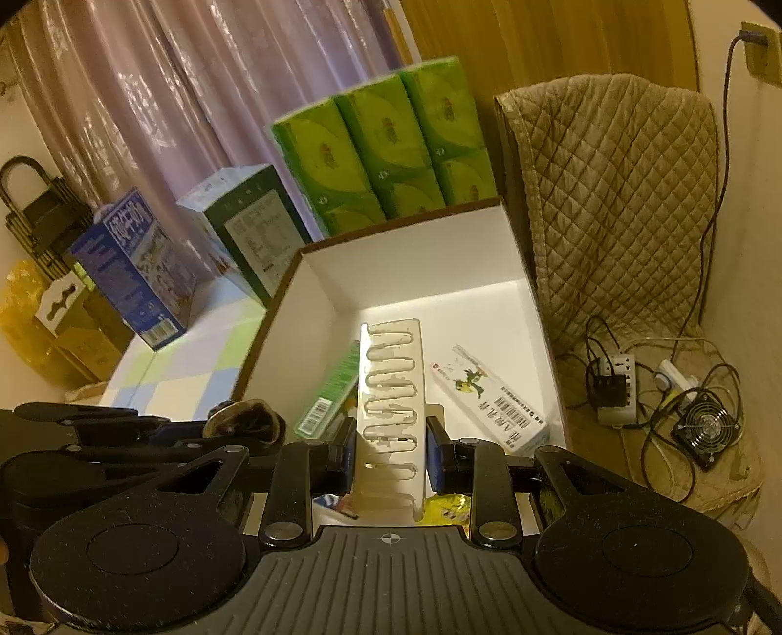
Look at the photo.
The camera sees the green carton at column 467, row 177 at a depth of 459 mm.
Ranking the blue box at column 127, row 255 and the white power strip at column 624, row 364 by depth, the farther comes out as the white power strip.
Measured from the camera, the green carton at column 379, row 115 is 380 mm away.
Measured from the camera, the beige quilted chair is 467 mm away.
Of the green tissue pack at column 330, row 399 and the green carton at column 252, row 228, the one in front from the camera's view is the green tissue pack.
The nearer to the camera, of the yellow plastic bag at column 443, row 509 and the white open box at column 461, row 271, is the yellow plastic bag.
